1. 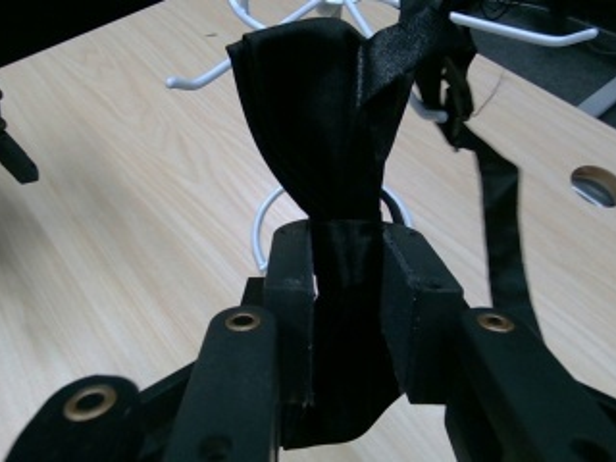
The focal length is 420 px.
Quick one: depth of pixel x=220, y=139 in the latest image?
16.5 inches.
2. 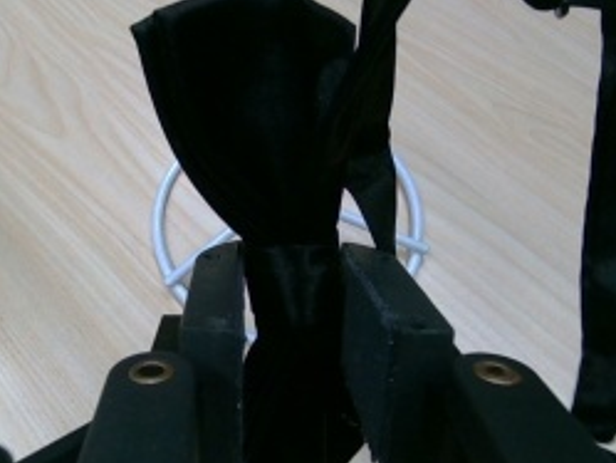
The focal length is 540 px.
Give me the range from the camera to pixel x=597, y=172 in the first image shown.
15.7 inches.
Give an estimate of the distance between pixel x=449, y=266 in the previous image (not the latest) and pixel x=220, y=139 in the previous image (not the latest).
9.8 inches.
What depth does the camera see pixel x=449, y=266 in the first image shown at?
13.3 inches.
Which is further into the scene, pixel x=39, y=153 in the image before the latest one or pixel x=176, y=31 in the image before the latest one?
Pixel x=176, y=31 in the image before the latest one.
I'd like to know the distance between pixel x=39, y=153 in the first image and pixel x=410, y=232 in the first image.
16.9 inches.
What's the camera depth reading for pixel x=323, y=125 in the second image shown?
3.9 inches.
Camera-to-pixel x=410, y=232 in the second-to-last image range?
4.0 inches.
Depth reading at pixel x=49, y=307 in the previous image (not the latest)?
12.7 inches.
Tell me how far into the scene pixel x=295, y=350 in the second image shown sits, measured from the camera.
3.8 inches.
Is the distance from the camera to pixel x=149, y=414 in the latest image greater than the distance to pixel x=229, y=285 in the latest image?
No.
